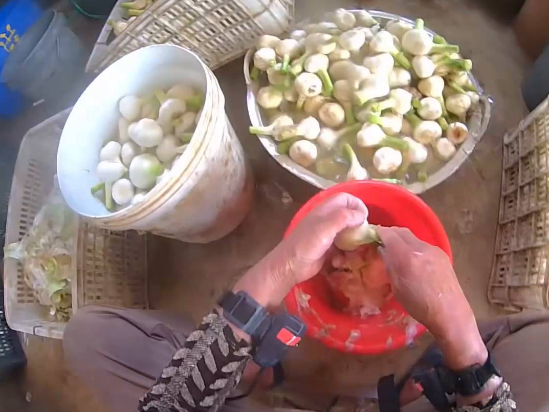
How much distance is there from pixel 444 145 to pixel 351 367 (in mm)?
543

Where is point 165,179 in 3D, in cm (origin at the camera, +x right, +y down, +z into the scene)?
(-15.0, -4.0, 41.4)

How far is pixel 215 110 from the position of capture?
1.481 ft

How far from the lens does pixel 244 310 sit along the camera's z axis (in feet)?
1.069

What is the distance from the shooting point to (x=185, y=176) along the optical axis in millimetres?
428

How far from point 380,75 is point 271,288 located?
445 millimetres

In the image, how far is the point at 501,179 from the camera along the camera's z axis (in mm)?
698

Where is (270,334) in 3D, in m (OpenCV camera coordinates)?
(-0.008, 0.139, 0.324)

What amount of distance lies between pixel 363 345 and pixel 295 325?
0.625 feet

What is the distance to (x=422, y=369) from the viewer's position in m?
0.288

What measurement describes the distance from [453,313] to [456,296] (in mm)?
19

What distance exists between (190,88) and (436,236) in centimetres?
54.4

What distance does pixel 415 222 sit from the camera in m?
0.488

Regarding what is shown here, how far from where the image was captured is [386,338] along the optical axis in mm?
455

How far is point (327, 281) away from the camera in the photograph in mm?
680

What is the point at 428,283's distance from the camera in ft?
0.916

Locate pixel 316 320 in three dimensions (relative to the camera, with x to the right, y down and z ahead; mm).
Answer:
(69, 195, 507)

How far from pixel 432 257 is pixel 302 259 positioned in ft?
0.462

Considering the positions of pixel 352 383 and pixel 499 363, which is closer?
pixel 499 363
